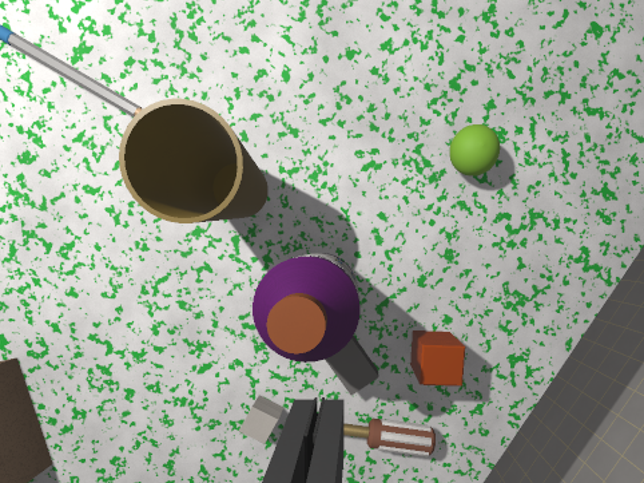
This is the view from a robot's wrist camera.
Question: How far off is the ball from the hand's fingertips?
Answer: Roughly 10.1 inches.

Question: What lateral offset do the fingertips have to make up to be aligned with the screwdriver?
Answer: Right by 1.5 inches.

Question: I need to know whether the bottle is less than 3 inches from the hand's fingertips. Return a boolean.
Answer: False

